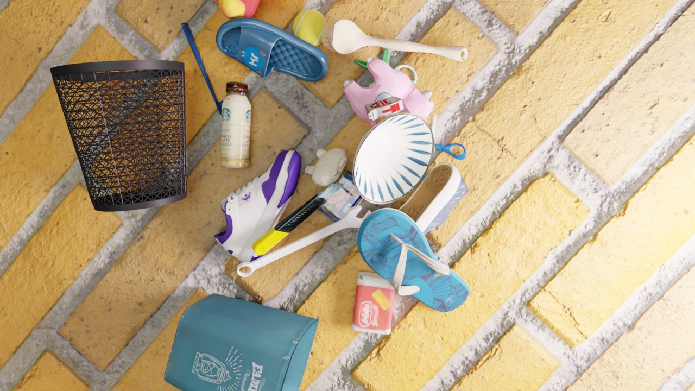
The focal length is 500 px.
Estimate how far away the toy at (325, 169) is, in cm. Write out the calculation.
Opposite edges: (304, 168), (344, 168)
True size parallel to the image plane ~ 7.5 cm
Size in pixels = 344 - 304 = 40 px
Depth = focal length * true size / size in pixels = 500 * 7.5 / 40 = 93.8 cm
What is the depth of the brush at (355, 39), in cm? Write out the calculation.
Opposite edges: (323, 27), (463, 60)
True size parallel to the image plane ~ 26.3 cm
Size in pixels = sqrt((463 - 323)**2 + (60 - 27)**2) = 144 px
Depth = focal length * true size / size in pixels = 500 * 26.3 / 144 = 91.3 cm
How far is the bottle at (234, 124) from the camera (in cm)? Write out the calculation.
Opposite edges: (235, 81), (235, 168)
True size parallel to the image plane ~ 16.5 cm
Size in pixels = 168 - 81 = 87 px
Depth = focal length * true size / size in pixels = 500 * 16.5 / 87 = 94.8 cm
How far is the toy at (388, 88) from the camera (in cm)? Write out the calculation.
Opposite edges: (343, 90), (429, 90)
True size parallel to the image plane ~ 15.9 cm
Size in pixels = 429 - 343 = 86 px
Depth = focal length * true size / size in pixels = 500 * 15.9 / 86 = 92.4 cm
